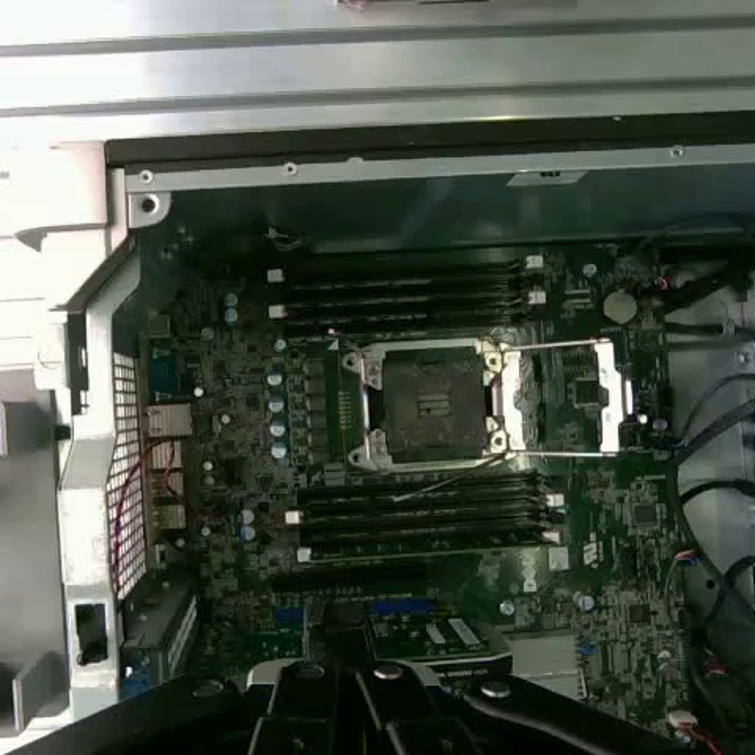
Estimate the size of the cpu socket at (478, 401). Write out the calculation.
Actual span ≈ 13.9 cm
Edges: (362, 409), (629, 392)
Apparent span = sqrt((629 - 362)^2 + (409 - 392)^2) = 268 px
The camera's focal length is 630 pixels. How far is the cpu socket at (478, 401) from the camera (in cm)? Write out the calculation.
Distance = focal length * actual span / apparent span = 630 * 13.9 / 268 = 32.7 cm
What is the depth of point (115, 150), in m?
0.213
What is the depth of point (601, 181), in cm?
23.9
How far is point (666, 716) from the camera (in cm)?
36.3
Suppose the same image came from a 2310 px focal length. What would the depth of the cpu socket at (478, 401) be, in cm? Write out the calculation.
Distance = focal length * actual span / apparent span = 2310 * 13.9 / 268 = 119.8 cm
